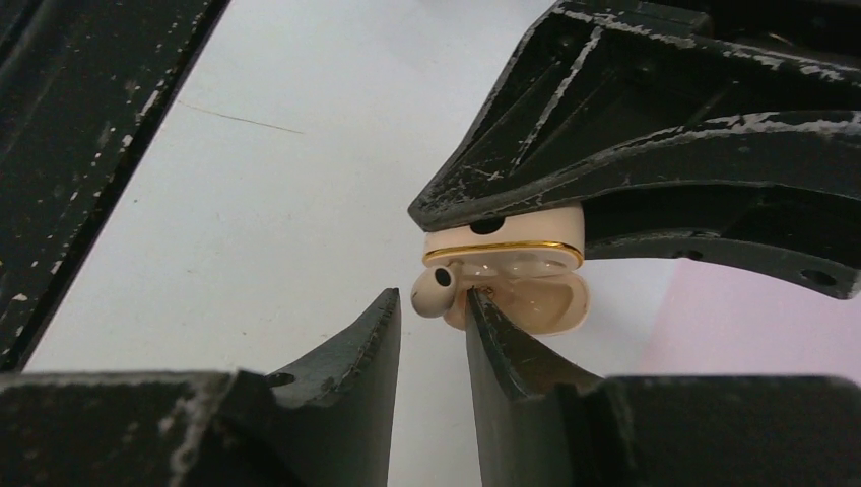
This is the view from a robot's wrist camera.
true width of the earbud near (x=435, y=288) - 0.6 in
